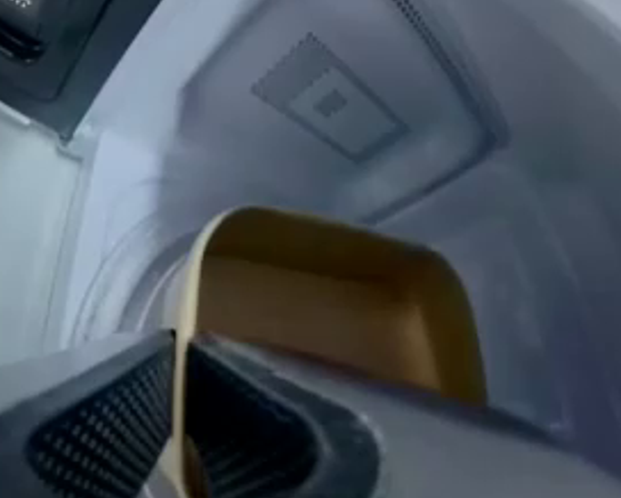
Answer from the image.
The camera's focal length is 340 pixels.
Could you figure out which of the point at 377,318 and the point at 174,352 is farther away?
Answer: the point at 377,318
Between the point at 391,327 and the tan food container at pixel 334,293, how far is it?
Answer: 46 mm
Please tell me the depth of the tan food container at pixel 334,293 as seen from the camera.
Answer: 188 mm
